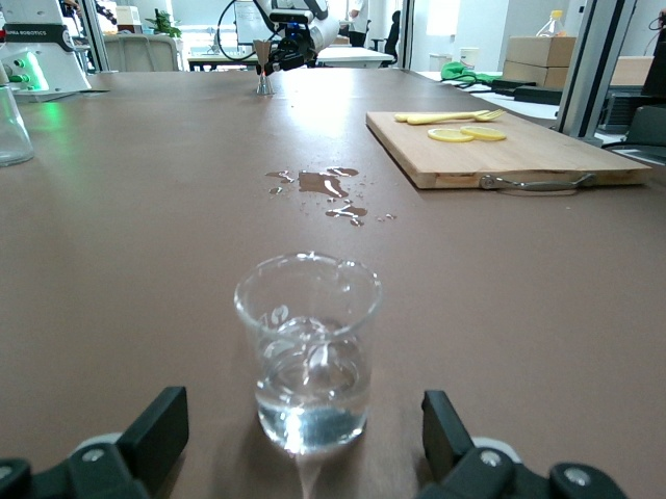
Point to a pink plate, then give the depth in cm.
This image doesn't seem to have a pink plate in it.
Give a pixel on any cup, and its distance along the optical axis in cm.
309,348, 19.3 cm
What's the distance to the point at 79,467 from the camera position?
About 9.8 cm.
